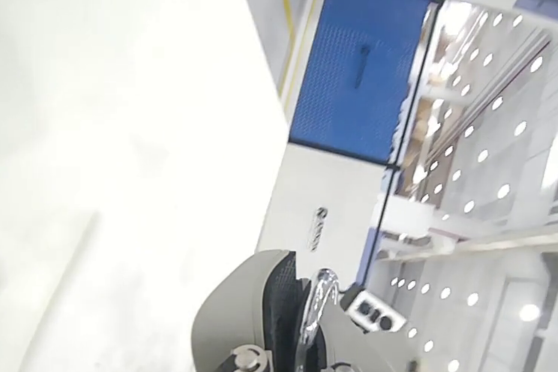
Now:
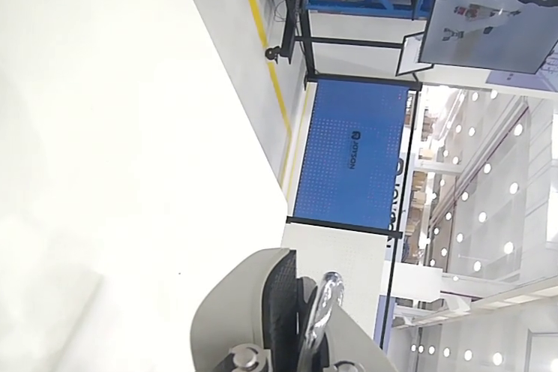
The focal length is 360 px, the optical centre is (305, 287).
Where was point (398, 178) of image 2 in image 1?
[404, 104]
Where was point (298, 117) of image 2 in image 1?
[303, 20]
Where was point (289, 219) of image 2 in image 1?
[288, 140]
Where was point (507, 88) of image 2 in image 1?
[533, 17]
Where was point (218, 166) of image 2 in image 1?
[221, 87]
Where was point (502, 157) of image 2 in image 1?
[514, 93]
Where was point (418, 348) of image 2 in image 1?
[398, 282]
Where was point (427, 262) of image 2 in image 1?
[419, 197]
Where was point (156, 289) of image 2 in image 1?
[151, 223]
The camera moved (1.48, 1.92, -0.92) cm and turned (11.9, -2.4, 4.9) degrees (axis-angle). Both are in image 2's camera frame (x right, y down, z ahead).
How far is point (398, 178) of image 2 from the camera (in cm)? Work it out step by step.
Same point in image 1: (404, 104)
Lens distortion: small
Without the rotation = (404, 104) rotated by (-11.9, 2.4, -4.9) degrees = (400, 181)
Disparity in y = 181 − 178 = 3 px, too small to triangulate
Depth by eye ≈ 338.8 cm
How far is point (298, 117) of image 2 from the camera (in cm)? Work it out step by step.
Same point in image 1: (303, 20)
Lens distortion: too large to triangulate
Depth by eye ≈ 340.6 cm
